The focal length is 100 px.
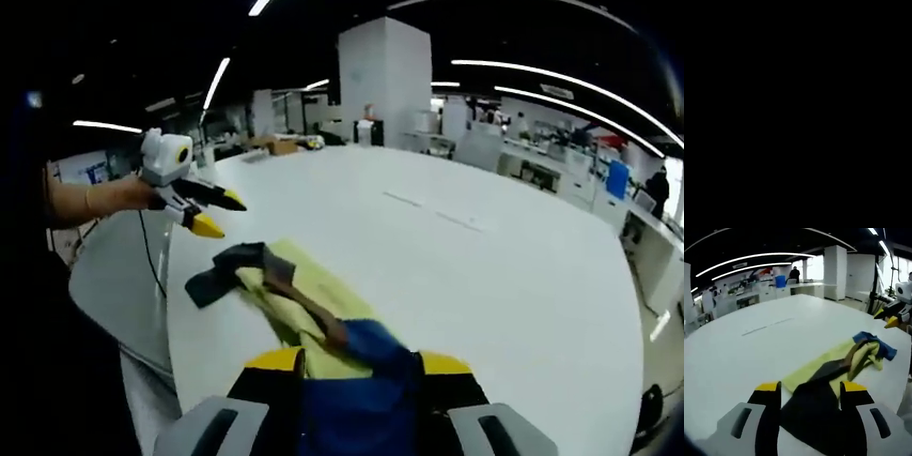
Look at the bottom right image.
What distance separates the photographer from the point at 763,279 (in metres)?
4.952

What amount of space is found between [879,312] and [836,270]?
4.259m

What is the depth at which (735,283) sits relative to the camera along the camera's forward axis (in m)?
4.384

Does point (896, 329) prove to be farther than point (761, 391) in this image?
Yes

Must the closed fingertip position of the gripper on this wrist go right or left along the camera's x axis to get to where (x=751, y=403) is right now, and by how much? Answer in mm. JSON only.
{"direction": "left", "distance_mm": 54}

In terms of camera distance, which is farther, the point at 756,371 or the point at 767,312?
the point at 767,312

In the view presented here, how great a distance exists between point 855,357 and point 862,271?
5.019 metres

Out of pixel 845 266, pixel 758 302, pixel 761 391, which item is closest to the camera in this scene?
pixel 761 391

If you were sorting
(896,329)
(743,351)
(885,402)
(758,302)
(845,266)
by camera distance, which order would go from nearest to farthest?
(885,402) → (743,351) → (896,329) → (758,302) → (845,266)

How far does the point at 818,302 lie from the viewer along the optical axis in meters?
0.770

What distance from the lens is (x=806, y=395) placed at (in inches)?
6.34

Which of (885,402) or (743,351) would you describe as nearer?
(885,402)

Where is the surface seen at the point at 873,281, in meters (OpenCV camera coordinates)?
(0.598, -0.493, 0.534)

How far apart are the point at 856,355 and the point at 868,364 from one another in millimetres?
63

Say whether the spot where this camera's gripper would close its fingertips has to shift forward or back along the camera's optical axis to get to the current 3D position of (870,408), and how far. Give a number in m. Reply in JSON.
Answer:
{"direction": "back", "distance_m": 0.076}

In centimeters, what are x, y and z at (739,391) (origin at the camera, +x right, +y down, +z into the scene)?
(-15.0, 12.0, 19.7)

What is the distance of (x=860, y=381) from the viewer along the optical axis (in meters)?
0.194

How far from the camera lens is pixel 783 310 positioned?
2.069ft

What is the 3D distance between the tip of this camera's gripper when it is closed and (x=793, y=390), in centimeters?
9.7

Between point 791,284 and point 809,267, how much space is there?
9.275 feet

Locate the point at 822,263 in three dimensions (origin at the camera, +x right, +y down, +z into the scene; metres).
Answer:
(1.137, -4.091, 3.964)

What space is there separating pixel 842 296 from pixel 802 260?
11.968 ft

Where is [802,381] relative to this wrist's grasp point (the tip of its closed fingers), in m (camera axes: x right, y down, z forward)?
(-0.002, 0.041, 0.093)

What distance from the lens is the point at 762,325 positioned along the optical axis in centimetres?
47.7

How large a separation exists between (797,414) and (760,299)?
2.349 meters

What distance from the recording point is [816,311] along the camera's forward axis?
0.578 metres

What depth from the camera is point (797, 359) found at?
0.907 ft
